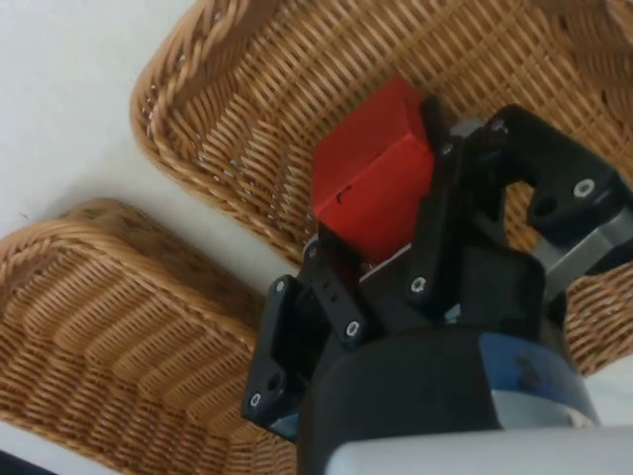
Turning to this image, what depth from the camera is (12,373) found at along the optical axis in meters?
0.424

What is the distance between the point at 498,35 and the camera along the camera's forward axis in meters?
0.277

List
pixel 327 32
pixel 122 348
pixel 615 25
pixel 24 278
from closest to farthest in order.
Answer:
pixel 615 25 < pixel 327 32 < pixel 24 278 < pixel 122 348

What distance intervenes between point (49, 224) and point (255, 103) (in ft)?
0.390

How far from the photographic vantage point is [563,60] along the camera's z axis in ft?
0.938

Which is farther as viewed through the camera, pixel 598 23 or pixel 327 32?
pixel 327 32

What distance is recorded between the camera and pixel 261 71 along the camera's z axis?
11.45 inches

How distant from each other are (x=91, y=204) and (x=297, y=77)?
0.492 ft

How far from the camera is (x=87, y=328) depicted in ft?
1.414

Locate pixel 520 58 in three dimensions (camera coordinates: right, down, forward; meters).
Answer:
(0.095, -0.089, 0.284)

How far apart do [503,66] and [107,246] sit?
214 millimetres

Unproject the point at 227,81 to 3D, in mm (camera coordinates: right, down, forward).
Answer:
(-43, -79, 287)

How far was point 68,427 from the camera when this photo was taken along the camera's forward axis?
44.0 cm

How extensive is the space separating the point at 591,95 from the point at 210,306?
0.226 metres

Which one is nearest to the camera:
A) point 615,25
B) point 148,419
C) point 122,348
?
point 615,25

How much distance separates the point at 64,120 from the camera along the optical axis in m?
0.329

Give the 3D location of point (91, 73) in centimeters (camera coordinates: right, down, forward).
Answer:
(-11.6, -8.9, 31.0)

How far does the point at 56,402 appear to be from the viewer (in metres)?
0.438

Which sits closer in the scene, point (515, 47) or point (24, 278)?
point (515, 47)

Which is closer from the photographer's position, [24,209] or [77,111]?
[77,111]

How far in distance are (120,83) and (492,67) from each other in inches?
7.33

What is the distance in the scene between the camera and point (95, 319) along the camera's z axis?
42.4 cm
